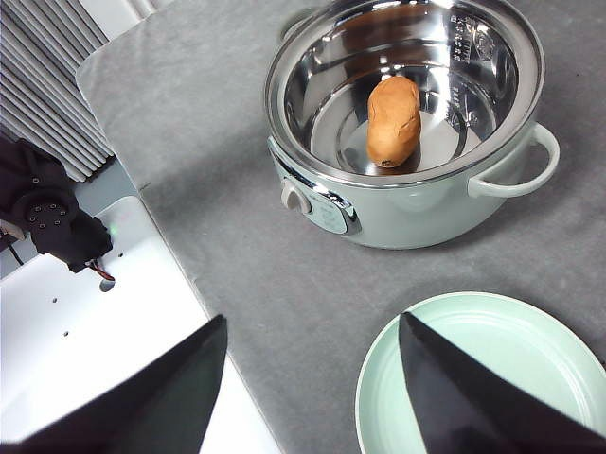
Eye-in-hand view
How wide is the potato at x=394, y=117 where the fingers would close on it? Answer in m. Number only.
0.049
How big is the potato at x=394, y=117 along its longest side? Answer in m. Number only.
0.088
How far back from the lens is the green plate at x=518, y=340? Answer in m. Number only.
0.373
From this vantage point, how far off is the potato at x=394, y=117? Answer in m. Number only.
0.397
